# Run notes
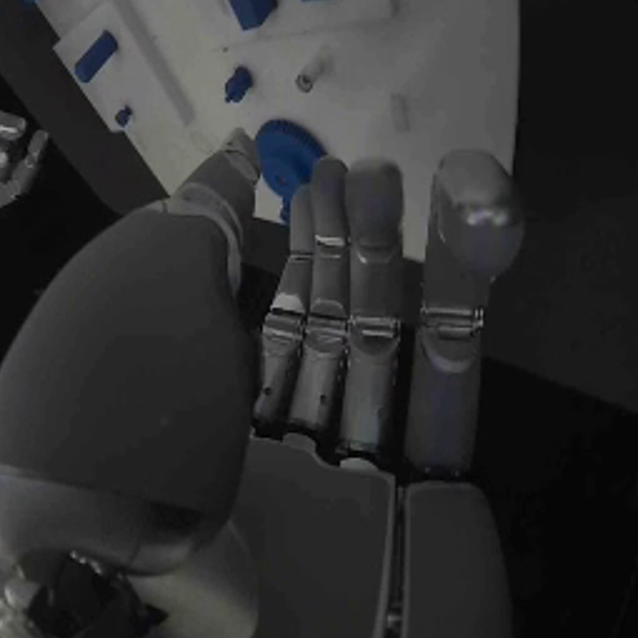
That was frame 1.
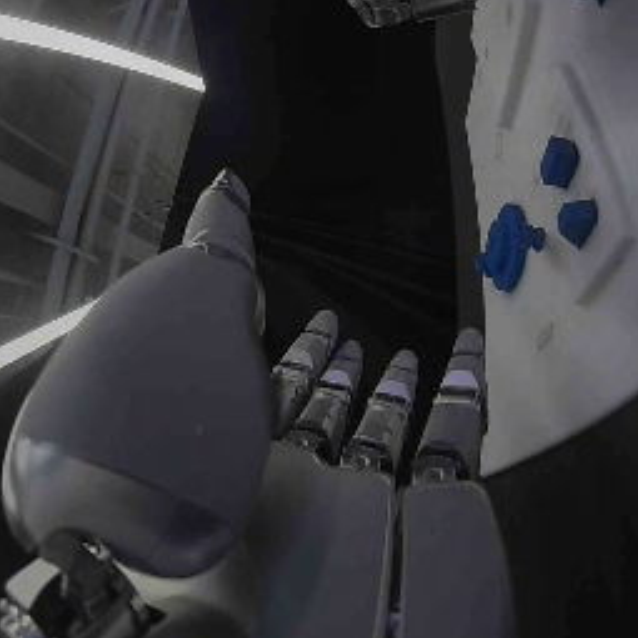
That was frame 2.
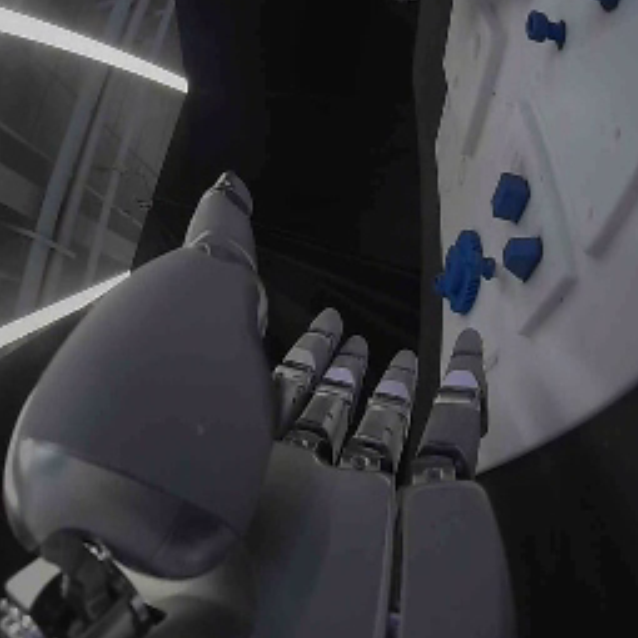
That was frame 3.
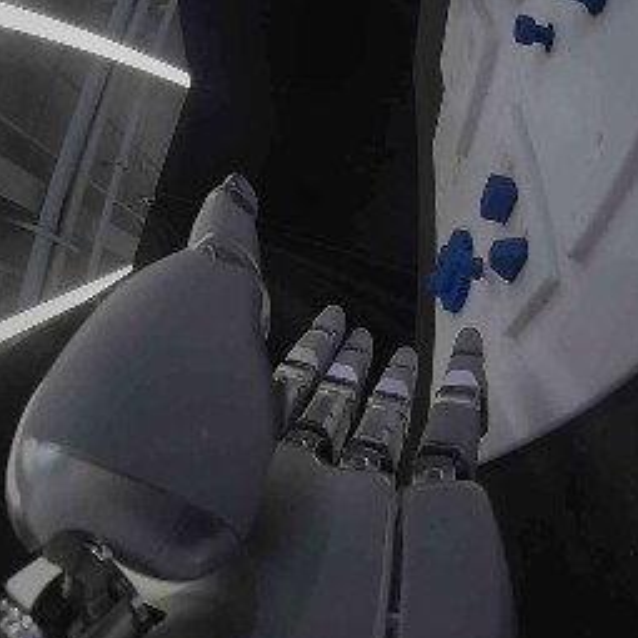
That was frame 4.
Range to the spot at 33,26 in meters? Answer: 0.945 m
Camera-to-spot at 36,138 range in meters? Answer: 1.610 m
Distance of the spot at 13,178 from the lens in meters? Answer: 1.463 m
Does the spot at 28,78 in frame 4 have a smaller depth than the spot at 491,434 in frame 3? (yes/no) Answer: no
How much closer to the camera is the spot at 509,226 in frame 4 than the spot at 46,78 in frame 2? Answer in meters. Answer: 1.313 m
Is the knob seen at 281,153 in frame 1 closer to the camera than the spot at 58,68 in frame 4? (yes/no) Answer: yes
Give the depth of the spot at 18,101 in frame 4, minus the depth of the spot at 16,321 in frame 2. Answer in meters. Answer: -0.404 m
